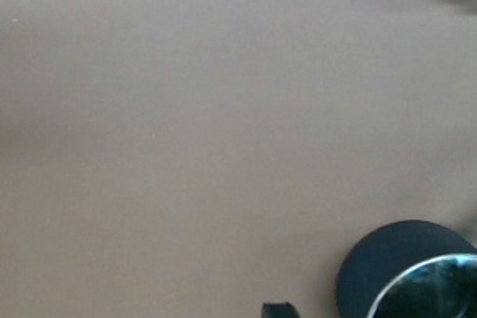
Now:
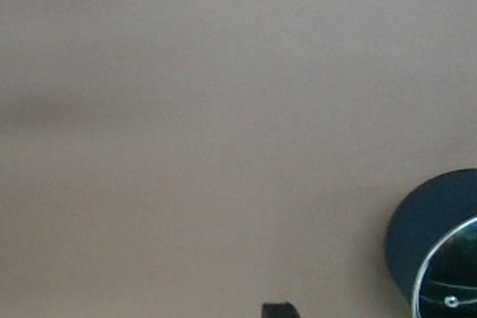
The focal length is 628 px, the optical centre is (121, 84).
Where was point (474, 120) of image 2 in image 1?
[421, 176]
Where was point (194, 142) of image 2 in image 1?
[172, 178]
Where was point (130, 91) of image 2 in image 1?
[117, 125]
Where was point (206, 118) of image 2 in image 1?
[185, 156]
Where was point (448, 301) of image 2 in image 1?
out of view
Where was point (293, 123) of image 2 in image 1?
[263, 167]
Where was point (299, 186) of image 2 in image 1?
[264, 226]
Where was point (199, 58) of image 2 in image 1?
[184, 100]
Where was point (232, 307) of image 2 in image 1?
out of view
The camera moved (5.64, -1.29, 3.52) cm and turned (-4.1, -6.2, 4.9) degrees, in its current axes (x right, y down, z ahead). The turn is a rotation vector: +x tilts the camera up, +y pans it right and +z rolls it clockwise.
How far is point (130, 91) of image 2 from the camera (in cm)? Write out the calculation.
Same point in image 1: (117, 125)
Lens distortion: small
Corrected for the turn = (117, 125) rotated by (4.1, 6.2, -4.9) degrees = (187, 77)
Disparity in x = 187 − 130 = 57 px
Pixels from centre = 187 − 121 = 66 px
Depth = (focal length × move right − pixels from centre × move ahead) / disparity = (628 × 5.64 − 66 × 3.52) / 57 = (3541.92 − 232.32) / 57 = 3309.6 / 57 = 58.1 cm
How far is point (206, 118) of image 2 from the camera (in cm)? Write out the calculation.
Same point in image 1: (185, 156)
Lens distortion: small
Corrected for the turn = (185, 156) rotated by (4.1, 6.2, -4.9) degrees = (258, 103)
Disparity in x = 258 − 206 = 52 px
Pixels from centre = 258 − 121 = 137 px
Depth = (focal length × move right − pixels from centre × move ahead) / disparity = (628 × 5.64 − 137 × 3.52) / 52 = (3541.92 − 482.24) / 52 = 3059.68 / 52 = 58.8 cm
